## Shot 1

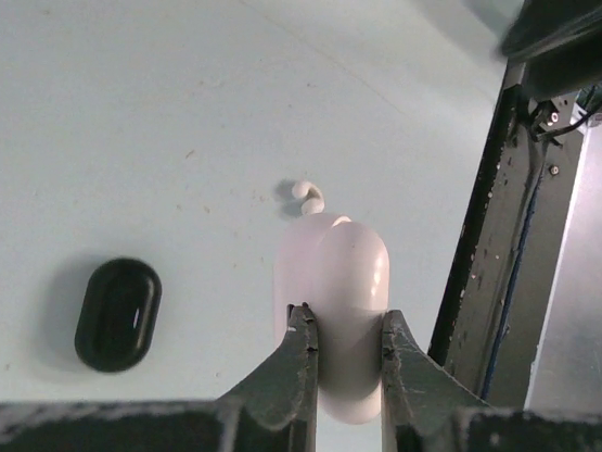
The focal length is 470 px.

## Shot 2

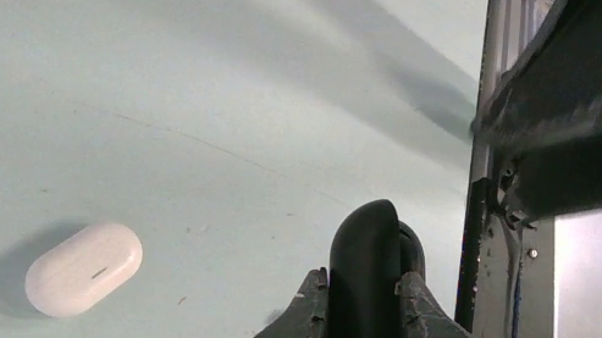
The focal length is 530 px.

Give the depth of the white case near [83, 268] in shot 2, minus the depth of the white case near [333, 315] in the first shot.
16.9 cm
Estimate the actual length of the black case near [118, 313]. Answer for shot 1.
6.5 cm
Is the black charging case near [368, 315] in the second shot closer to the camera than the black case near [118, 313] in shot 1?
Yes
